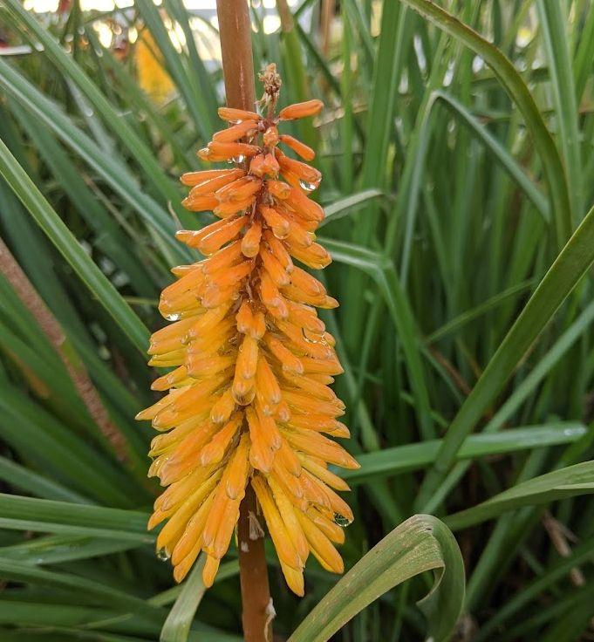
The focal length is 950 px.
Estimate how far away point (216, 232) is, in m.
0.324
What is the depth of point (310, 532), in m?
0.351
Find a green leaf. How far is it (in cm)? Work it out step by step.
Position in the image: (466, 452)
Edge pixels: (335, 471), (586, 429)
Span in the image = √((586 - 335)² + (471 - 429)²) = 254 px
Physical span ≈ 12.0 cm
Depth = focal length × physical span / span in the image = 950 × 12.0 / 254 = 44.9 cm
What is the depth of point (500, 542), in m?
0.485
